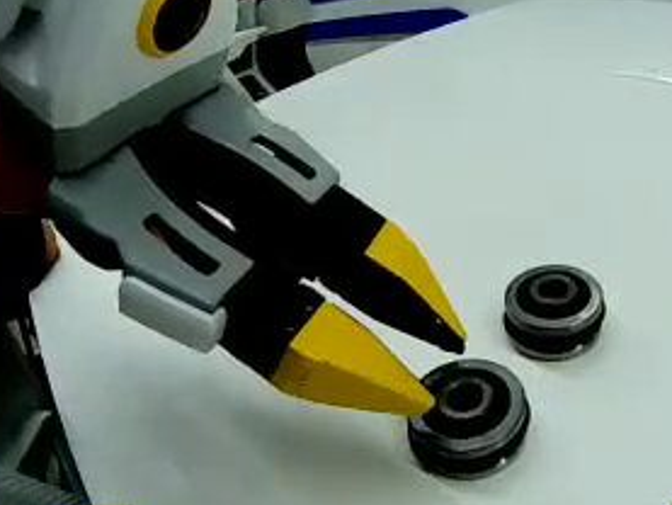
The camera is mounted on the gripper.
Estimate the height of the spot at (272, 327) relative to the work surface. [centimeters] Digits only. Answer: 7.4
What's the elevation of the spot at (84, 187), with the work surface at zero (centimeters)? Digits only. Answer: 12.3
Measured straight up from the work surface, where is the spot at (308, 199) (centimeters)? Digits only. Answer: 8.8
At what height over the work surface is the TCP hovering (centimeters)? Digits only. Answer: 3.5
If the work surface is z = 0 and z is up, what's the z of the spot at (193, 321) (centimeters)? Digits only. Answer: 8.4
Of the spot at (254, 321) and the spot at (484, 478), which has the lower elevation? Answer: spot at (484, 478)
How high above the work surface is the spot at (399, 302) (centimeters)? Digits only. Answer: 5.4
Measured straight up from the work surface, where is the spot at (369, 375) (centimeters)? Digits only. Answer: 5.5
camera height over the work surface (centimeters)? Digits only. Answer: 15.6
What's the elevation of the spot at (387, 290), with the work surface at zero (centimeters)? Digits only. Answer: 5.8
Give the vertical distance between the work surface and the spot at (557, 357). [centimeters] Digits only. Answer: 0.0
